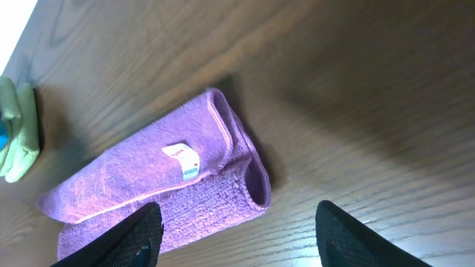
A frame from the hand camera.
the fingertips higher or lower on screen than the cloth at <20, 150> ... Lower.
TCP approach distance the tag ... 9.8 centimetres.
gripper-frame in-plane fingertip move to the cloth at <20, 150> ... 34.6 centimetres left, 11.4 centimetres down.
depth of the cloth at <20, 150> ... 38.2 centimetres.
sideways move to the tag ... 4.6 centimetres left.
